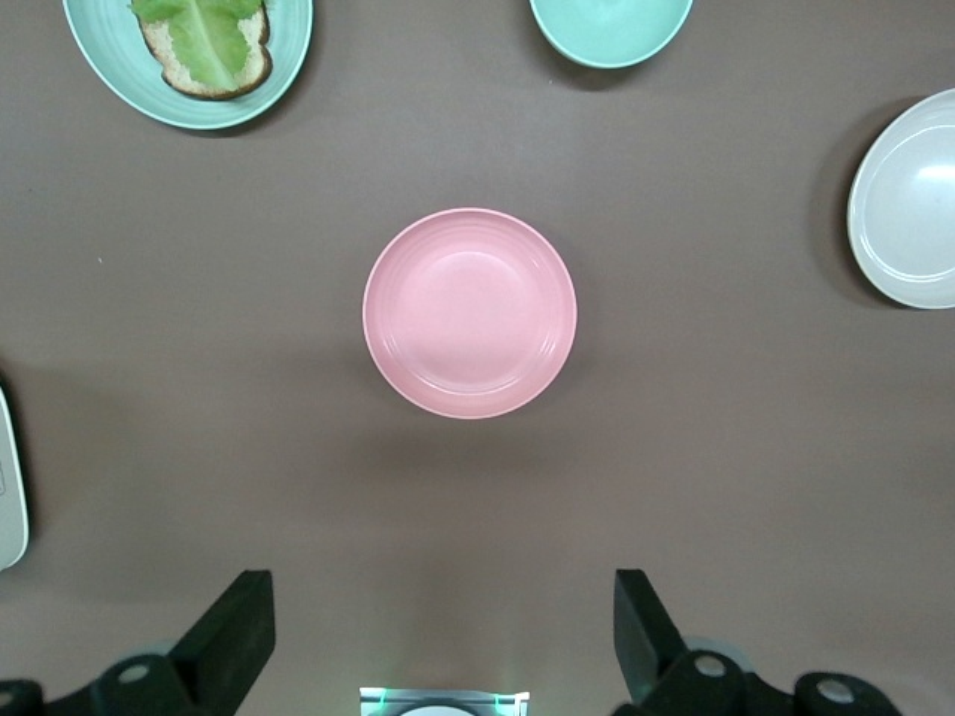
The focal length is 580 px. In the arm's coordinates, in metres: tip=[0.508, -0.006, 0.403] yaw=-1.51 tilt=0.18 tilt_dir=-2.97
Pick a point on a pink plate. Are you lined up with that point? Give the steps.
Pink plate: at (469, 316)
Going straight down, the gripper lands at: (462, 316)
Gap right in the picture ≈ 0.006 m
Gap up in the picture ≈ 0.000 m
Picture right, in the arm's axes = (cos(yaw), sin(yaw)) = (cos(-1.51), sin(-1.51)) = (0.061, -0.998)
Picture up, in the arm's axes = (-sin(yaw), cos(yaw)) = (0.998, 0.061)
Move = gap right * picture right + gap up * picture up = 0.006 * (0.061, -0.998) + 0.000 * (0.998, 0.061) = (0.000, -0.006) m
Target = tip + move = (0.508, -0.006) + (0.000, -0.006) = (0.508, -0.012) m
Length of the move = sqrt(0.000^2 + (-0.006)^2) = 0.006 m
Lined up (within 0.02 m)? 0.006 < 0.02, so yes
